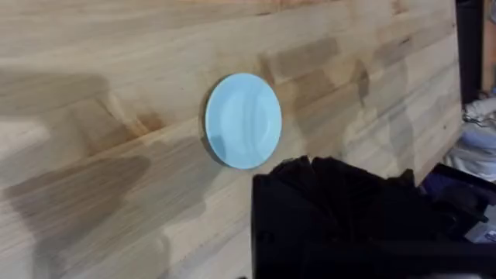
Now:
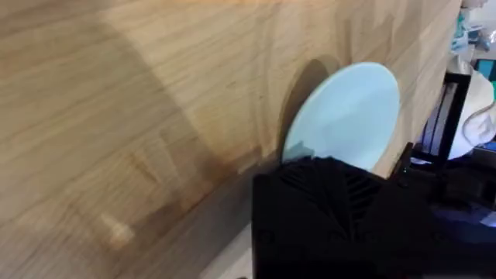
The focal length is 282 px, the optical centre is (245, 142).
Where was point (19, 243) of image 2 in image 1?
[49, 121]
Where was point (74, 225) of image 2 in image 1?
[71, 122]
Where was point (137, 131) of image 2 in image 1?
[102, 89]
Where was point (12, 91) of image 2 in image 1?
[55, 65]
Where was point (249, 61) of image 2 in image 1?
[171, 68]
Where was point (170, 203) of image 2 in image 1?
[120, 130]
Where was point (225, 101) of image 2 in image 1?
[155, 86]
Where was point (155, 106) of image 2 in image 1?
[112, 80]
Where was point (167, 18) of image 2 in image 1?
[118, 45]
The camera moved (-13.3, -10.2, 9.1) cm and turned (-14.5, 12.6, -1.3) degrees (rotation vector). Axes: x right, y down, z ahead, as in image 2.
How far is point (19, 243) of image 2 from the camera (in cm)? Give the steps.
Match in image 1: (49, 121)
Lens distortion: small
Corrected for the turn = (49, 121) rotated by (14.5, -12.6, 1.3) degrees = (-78, 26)
Parallax in y = 26 - 243 = -217 px
Pixels from centre = 26 - 142 = -116 px
Depth = (focal length * move down - pixels from centre * move ahead) / parallax = (282 * (-10.2) - (-116) * 9.1) / (-217) = (-2876.4 - (-1055.6)) / (-217) = -1820.8 / (-217) = 8.4 cm
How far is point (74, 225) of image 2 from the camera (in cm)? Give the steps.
Match in image 1: (71, 122)
Lens distortion: small
Corrected for the turn = (71, 122) rotated by (14.5, -12.6, 1.3) degrees = (-44, 29)
Parallax in y = 29 - 225 = -196 px
Pixels from centre = 29 - 142 = -113 px
Depth = (focal length * move down - pixels from centre * move ahead) / parallax = (282 * (-10.2) - (-113) * 9.1) / (-196) = (-2876.4 - (-1028.3)) / (-196) = -1848.1 / (-196) = 9.4 cm
